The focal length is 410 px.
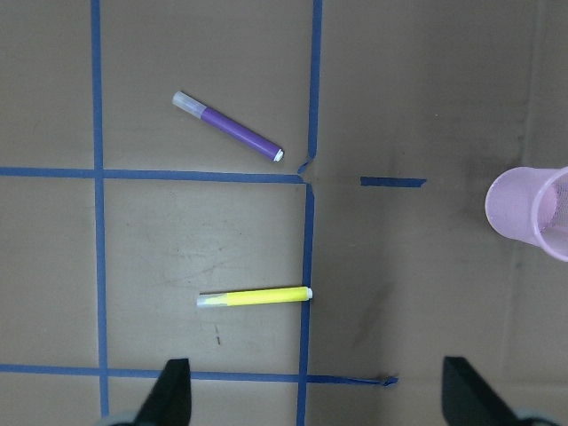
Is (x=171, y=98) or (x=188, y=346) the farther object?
(x=188, y=346)

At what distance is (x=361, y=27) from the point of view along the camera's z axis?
44.3 centimetres

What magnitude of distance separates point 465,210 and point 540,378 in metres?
0.23

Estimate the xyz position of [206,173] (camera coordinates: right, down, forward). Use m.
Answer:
(-0.092, -0.044, 0.465)

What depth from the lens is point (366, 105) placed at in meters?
0.45

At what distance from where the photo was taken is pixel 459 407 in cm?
13.1

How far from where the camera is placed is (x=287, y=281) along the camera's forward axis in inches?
18.86

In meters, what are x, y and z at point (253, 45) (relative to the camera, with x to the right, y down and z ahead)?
(-0.037, -0.182, 0.447)

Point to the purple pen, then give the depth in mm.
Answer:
[227, 127], 450 mm

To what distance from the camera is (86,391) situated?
49.8 cm

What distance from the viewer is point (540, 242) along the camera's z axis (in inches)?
14.60

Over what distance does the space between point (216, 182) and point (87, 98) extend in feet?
0.56

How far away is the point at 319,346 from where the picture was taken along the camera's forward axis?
48.8 centimetres

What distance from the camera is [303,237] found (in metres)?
0.47

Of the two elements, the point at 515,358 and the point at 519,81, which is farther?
the point at 515,358

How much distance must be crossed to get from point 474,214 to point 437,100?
135 millimetres

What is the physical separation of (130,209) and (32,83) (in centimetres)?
17.3
